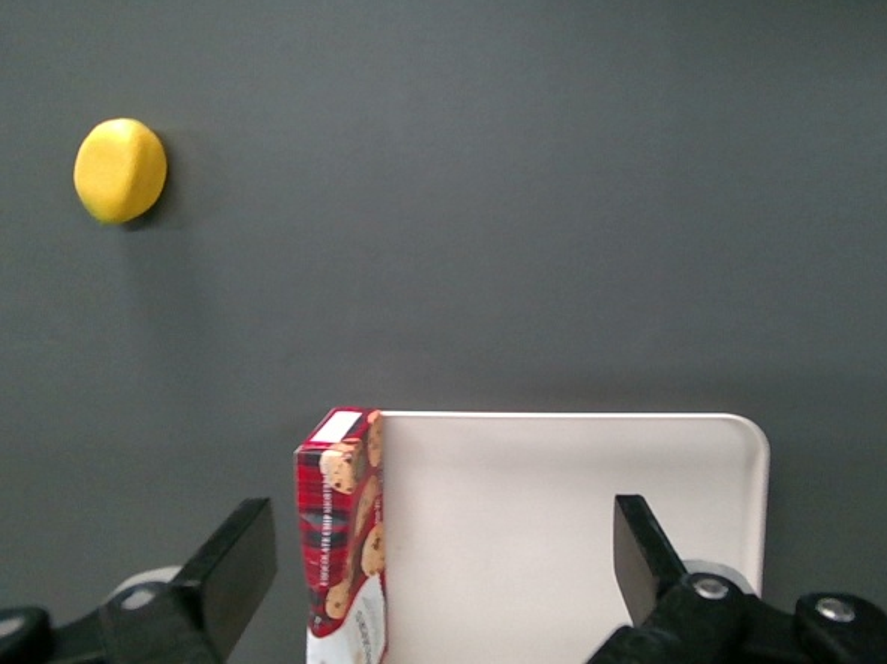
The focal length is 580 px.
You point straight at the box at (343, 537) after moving 83 mm to the left and 141 mm down.
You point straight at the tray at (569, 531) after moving 86 mm to the right and 180 mm down.
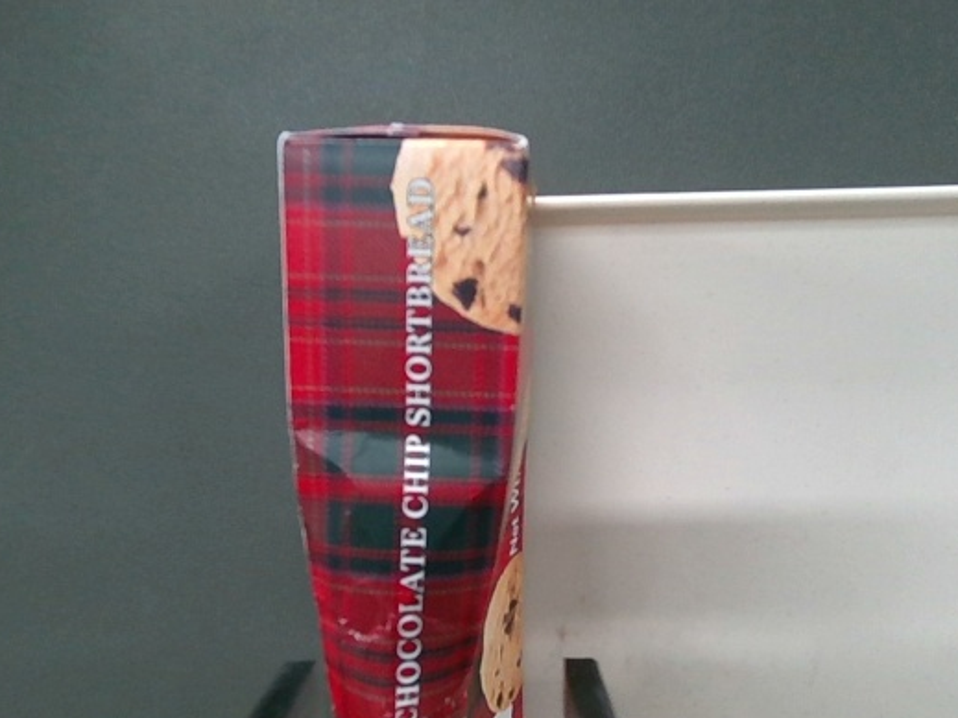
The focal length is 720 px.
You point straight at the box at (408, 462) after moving 1 mm to the left and 57 mm up.
